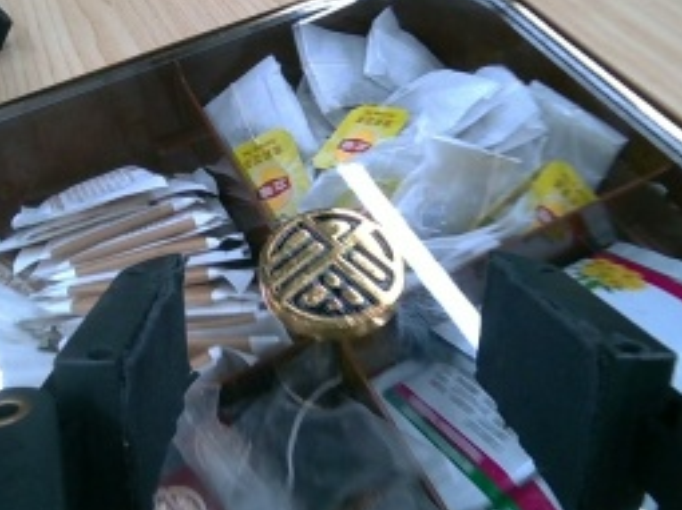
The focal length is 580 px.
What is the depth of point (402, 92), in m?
0.218
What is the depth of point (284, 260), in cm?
13.6
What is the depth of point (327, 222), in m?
0.141
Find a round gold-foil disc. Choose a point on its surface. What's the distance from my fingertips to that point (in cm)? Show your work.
Where the fingertips would meet: at (331, 287), depth ≈ 11.2 cm
Round gold-foil disc: at (330, 263), depth ≈ 13.5 cm
Ahead = object depth − fingertip depth = 13.5 − 11.2 = 2.3 cm
Right of the fingertips ≈ 0.2 cm
Down from the fingertips ≈ -0.4 cm
Straight-line distance = √(ahead² + right² + down²) = √(2.3² + 0.2² + (-0.4)²) = 2.3 cm
